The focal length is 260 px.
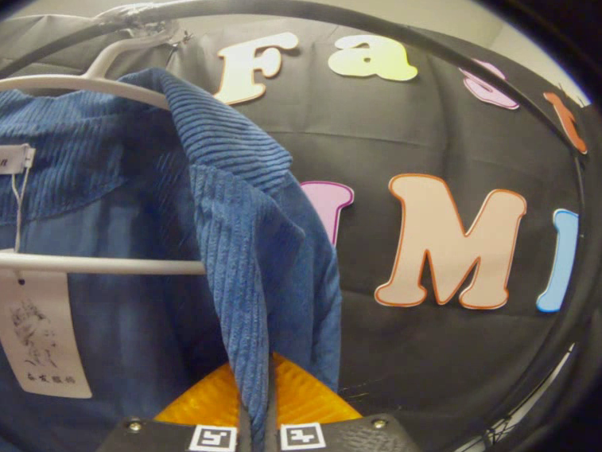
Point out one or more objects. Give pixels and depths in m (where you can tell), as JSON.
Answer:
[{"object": "hanger", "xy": [39, 86]}, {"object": "jacket", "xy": [119, 197], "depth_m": 0.090}]

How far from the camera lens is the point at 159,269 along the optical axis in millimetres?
92

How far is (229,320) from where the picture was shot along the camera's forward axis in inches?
3.27

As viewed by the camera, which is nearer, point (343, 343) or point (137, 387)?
point (137, 387)

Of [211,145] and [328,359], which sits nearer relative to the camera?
[211,145]

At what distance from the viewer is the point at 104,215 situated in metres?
0.08

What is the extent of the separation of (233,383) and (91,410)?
76 mm

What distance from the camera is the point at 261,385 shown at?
84 mm

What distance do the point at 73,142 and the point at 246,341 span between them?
0.12m

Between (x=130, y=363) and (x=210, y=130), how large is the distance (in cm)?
12.3

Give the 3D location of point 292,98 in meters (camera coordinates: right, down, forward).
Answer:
(-0.007, -0.364, 0.563)

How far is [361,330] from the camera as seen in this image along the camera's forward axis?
488 mm

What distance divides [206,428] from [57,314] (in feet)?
0.26

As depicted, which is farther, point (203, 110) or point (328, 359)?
point (328, 359)

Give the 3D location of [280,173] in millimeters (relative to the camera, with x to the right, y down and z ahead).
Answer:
(-9, -29, 119)

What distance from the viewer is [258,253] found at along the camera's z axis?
0.10 metres

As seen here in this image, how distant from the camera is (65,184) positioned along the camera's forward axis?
0.07m

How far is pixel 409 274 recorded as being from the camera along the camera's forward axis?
475 millimetres
